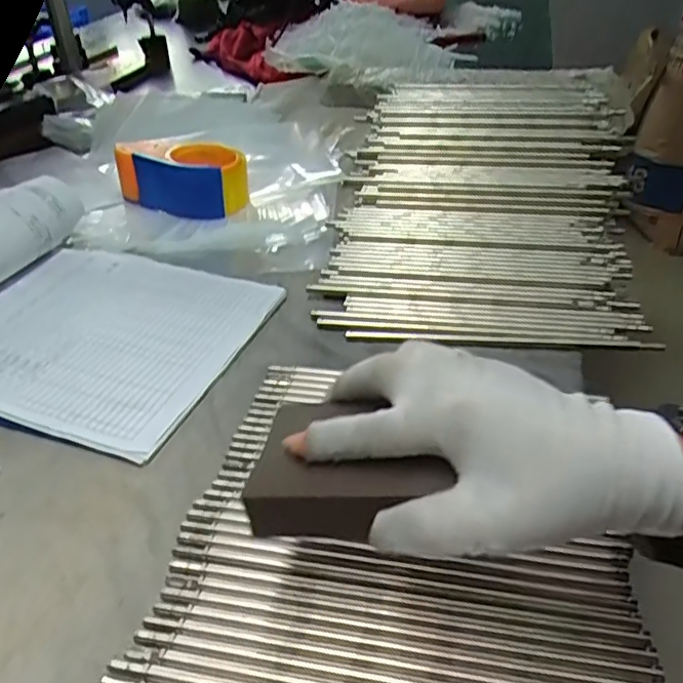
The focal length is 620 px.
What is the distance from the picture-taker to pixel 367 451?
10.07 inches

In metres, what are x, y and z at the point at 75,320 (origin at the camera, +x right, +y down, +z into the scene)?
(-0.225, -0.018, 0.523)

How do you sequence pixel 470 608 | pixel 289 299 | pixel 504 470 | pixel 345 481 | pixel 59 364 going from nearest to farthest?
pixel 504 470 < pixel 345 481 < pixel 470 608 < pixel 59 364 < pixel 289 299

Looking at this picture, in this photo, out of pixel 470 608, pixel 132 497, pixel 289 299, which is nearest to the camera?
pixel 470 608

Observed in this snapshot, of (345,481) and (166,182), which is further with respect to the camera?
(166,182)

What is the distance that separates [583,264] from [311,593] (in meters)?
0.370

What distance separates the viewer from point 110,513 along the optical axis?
0.368 metres

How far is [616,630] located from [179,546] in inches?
8.91

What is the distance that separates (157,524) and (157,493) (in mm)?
24

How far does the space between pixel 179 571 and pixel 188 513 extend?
1.55 inches

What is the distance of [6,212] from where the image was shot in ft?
1.884

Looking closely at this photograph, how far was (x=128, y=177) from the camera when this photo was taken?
2.267 feet

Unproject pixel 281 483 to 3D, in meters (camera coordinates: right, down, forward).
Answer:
(-0.025, 0.060, 0.263)

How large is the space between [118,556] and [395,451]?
188 mm

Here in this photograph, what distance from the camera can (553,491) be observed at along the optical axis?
0.735 ft

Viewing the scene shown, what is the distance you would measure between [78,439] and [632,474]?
0.340 m

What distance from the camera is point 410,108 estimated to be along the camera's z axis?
72.5 centimetres

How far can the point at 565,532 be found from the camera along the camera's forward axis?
0.747 feet

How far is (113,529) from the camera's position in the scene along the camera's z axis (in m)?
0.358

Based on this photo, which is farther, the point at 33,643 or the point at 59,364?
the point at 59,364

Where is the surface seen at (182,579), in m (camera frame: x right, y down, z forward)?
(-0.084, 0.125, 0.326)

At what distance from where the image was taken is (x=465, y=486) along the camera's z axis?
0.758 feet

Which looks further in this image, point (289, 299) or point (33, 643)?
point (289, 299)
